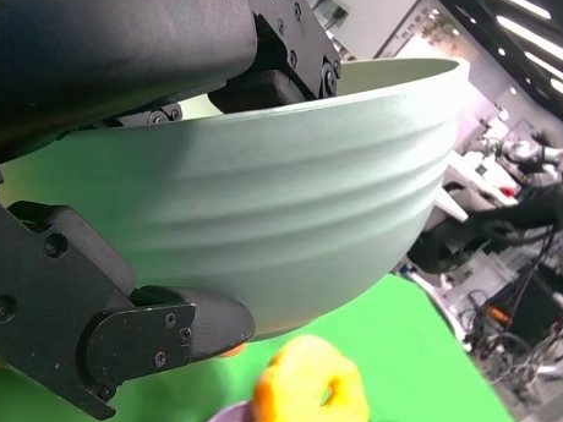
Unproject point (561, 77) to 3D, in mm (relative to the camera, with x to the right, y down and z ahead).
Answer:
(2900, -1385, 4985)

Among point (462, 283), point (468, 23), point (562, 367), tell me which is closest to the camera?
point (462, 283)

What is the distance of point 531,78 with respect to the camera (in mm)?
5111

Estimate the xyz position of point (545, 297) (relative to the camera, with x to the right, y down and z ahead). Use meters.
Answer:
(1.516, 0.499, 2.795)

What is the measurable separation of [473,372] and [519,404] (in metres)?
2.36

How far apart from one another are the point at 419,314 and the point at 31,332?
737 mm

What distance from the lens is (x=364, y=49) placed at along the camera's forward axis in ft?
4.54

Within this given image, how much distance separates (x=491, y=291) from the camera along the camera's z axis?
2.60m

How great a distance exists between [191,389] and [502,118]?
5380 millimetres

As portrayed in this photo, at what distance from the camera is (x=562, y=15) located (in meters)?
4.80

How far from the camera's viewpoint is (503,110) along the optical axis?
5047 mm

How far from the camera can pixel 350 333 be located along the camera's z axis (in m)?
0.58

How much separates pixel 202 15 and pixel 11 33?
26mm

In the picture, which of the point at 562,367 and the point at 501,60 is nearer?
the point at 562,367

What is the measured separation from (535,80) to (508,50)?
421 mm

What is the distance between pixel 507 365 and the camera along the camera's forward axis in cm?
279.4

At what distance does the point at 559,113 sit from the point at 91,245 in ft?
19.48

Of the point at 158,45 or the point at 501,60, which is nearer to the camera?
the point at 158,45

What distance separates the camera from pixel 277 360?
35.6 cm

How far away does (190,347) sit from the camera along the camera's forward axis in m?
0.09

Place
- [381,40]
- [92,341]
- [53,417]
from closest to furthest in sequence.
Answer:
[92,341] < [53,417] < [381,40]

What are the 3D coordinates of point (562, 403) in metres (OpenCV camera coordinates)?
(0.938, 0.642, 1.627)

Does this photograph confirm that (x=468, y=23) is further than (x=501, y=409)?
Yes
